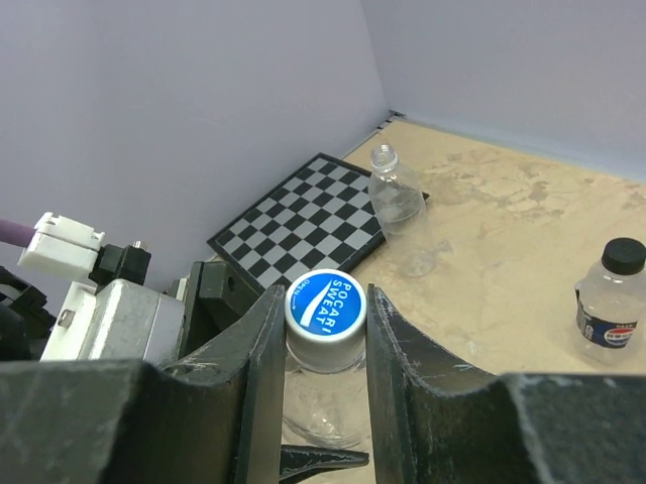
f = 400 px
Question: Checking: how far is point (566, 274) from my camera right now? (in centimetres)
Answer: 50.3 cm

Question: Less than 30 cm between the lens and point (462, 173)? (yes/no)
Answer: no

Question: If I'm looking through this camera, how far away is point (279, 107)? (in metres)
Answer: 0.797 m

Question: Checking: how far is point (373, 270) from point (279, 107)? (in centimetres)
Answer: 40.3 cm

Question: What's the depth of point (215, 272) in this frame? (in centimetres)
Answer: 19.1 cm

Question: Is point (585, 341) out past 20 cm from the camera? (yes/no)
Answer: yes

